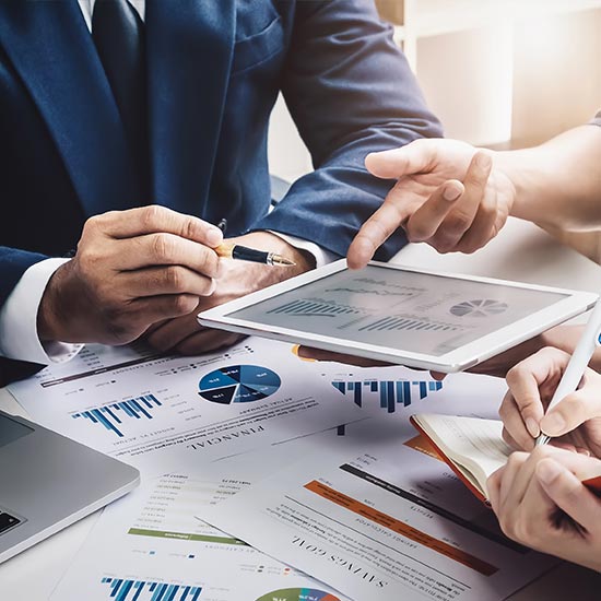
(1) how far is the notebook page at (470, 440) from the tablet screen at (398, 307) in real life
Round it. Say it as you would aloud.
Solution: Twelve centimetres
